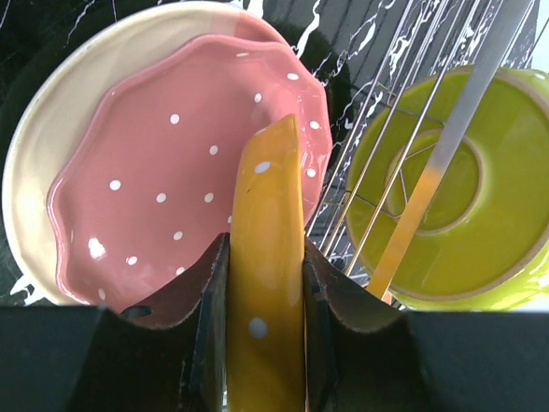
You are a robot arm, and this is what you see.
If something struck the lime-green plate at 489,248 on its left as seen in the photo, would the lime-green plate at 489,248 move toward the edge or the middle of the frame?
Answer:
the edge
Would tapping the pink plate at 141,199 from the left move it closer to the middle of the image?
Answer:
yes
